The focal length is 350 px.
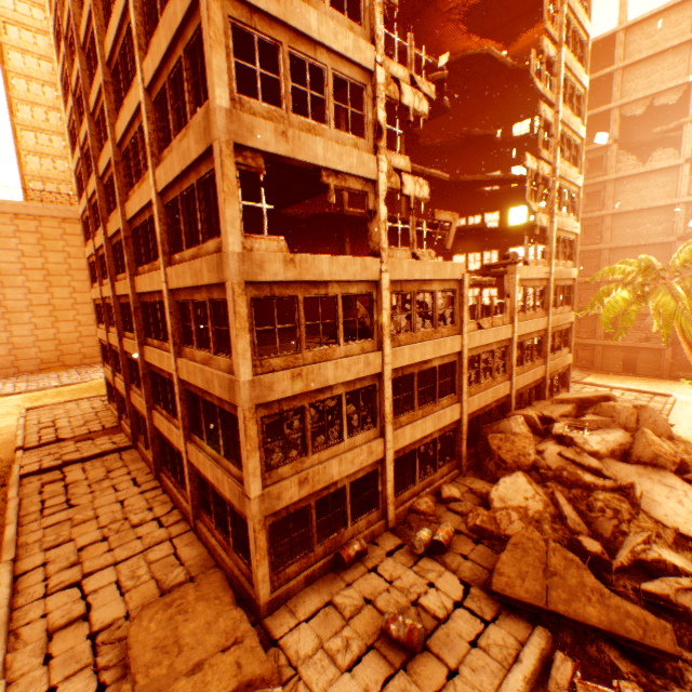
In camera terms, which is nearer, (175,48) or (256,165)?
(256,165)

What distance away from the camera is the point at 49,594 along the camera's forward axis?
402 inches

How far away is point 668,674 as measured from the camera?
7.74m

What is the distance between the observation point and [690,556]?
10.9 m

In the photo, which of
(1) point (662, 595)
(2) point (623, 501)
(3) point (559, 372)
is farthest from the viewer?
(3) point (559, 372)

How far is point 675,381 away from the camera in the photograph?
3070 cm

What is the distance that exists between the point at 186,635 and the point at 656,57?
4815 cm

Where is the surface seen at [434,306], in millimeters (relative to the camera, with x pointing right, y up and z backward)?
(3438, 1540, -13500)

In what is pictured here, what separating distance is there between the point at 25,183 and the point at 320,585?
208 ft

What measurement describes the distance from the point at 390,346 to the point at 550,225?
51.0 ft

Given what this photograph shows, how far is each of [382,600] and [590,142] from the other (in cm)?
4966

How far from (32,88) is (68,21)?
38.3m

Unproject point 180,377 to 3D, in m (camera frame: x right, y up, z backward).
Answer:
(-5.75, -1.10, -11.98)

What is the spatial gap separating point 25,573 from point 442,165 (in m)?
32.5

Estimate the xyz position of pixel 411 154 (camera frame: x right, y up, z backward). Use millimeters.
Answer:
(4688, 13755, -24797)

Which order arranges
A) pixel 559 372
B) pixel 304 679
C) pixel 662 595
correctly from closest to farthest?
pixel 304 679 → pixel 662 595 → pixel 559 372

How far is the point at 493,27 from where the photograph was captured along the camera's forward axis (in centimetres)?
2119

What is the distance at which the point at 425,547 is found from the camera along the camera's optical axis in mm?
10852

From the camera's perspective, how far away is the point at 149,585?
1032cm

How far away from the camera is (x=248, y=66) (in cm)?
789

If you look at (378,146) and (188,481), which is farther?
(188,481)

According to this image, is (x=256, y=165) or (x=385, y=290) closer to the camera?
(x=256, y=165)

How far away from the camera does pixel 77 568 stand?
11.1 metres
